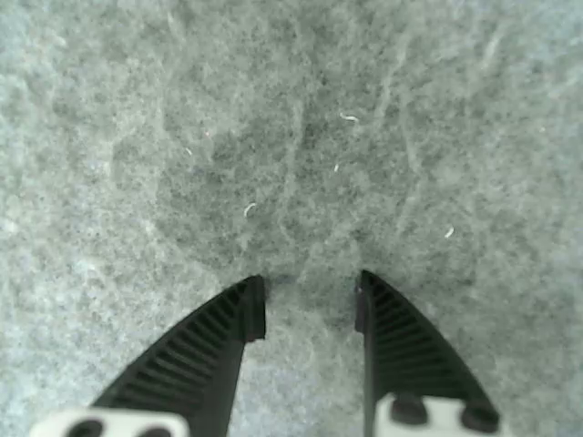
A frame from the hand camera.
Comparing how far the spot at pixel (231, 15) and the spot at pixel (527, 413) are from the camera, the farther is the spot at pixel (527, 413).
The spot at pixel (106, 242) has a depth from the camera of twelve centimetres.
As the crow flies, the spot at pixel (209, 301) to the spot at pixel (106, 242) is four centimetres.
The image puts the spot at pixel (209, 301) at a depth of eleven centimetres.
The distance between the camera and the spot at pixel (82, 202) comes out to eleven centimetres.
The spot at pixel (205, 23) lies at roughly ten centimetres from the camera.
